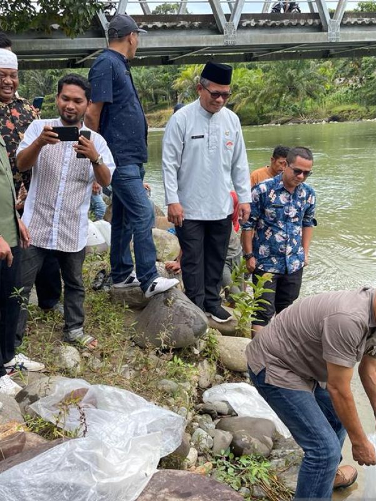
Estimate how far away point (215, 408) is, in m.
3.29
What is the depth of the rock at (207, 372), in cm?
372.7
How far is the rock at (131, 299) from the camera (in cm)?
402.7
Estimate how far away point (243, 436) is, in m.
3.02
